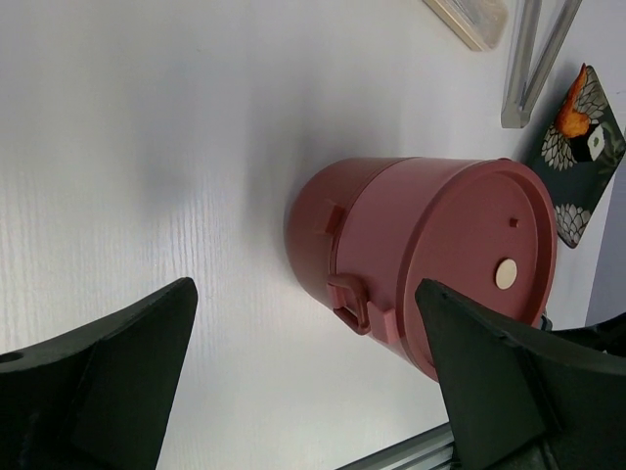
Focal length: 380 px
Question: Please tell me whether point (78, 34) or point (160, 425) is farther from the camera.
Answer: Point (78, 34).

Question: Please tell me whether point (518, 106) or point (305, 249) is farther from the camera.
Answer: Point (518, 106).

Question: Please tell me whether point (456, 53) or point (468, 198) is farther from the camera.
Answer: Point (456, 53).

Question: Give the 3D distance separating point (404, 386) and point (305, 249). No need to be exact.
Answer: 27 cm.

